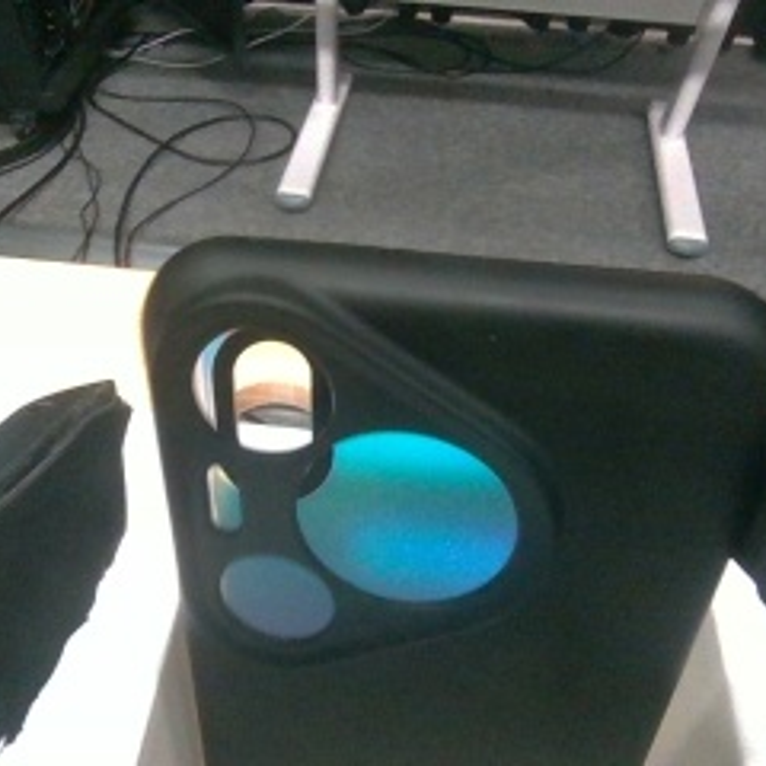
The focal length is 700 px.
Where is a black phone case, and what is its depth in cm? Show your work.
Pixel: (467, 525)
Opposite edges: (170, 502), (751, 502)
Span in the image = 751 - 170 = 581 px
Real span: about 6.9 cm
Distance = focal length * real span / span in the image = 700 * 6.9 / 581 = 8.3 cm
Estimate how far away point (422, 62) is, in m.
1.71
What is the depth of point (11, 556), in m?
0.07
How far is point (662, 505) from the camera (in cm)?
8.1
